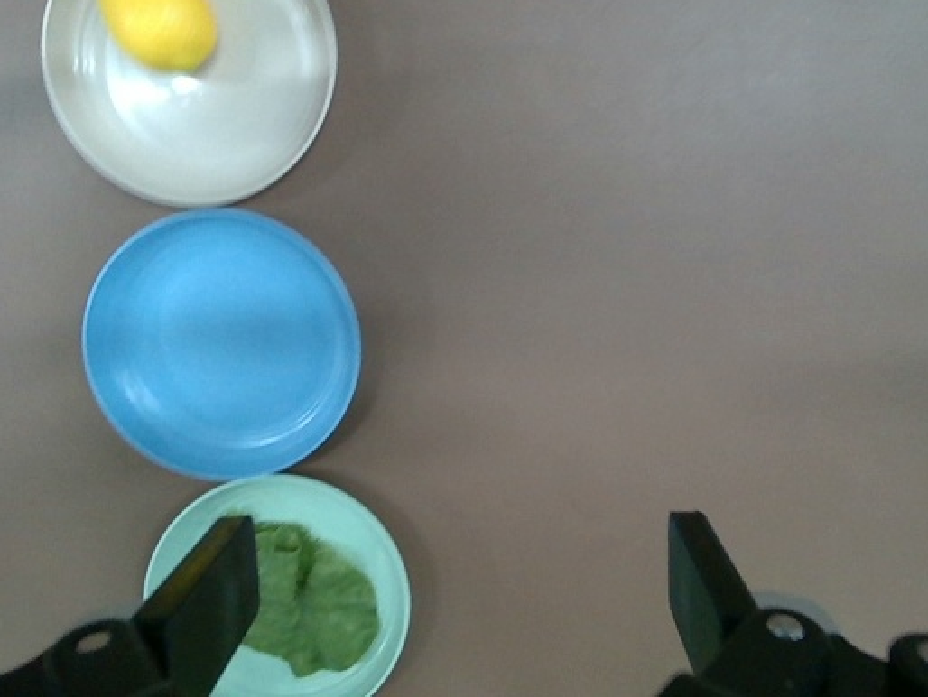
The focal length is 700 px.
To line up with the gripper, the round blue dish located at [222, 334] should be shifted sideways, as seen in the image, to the right.
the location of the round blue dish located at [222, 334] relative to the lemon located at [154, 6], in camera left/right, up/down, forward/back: 0.012 m right, 0.210 m down and 0.077 m forward
